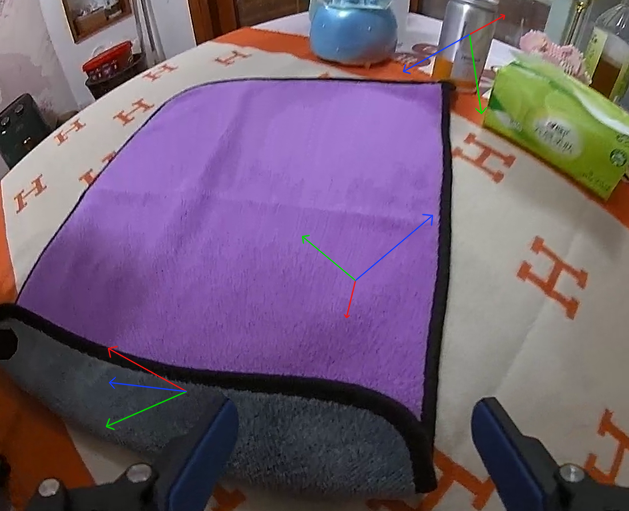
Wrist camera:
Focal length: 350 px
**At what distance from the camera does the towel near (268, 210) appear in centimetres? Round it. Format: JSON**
{"answer_cm": 22}

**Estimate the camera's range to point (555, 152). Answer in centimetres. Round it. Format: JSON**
{"answer_cm": 23}

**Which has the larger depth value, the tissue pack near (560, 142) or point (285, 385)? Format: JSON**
{"answer": "tissue pack near (560, 142)"}

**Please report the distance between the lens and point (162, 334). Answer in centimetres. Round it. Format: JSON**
{"answer_cm": 17}

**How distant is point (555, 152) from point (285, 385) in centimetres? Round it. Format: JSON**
{"answer_cm": 27}

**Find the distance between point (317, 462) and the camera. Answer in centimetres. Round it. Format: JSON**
{"answer_cm": 12}

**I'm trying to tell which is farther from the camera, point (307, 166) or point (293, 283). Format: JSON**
{"answer": "point (307, 166)"}

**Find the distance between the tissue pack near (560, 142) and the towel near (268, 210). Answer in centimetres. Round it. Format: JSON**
{"answer_cm": 23}

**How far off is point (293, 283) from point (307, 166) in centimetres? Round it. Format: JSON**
{"answer_cm": 10}

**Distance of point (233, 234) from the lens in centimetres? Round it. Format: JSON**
{"answer_cm": 21}

